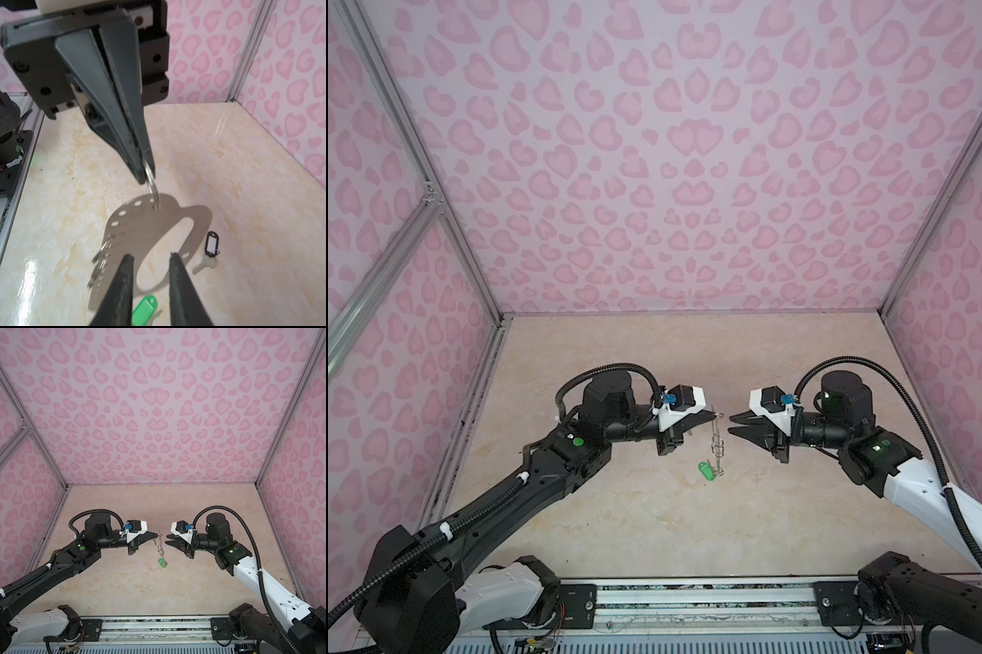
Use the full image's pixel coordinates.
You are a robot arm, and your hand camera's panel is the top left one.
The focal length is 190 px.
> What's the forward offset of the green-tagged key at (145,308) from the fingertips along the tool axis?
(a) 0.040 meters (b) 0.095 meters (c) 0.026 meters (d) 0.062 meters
(b) 0.095 meters
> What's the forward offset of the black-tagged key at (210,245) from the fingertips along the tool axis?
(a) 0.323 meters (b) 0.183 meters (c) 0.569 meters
(b) 0.183 meters
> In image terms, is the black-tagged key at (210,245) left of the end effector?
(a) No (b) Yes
(a) No
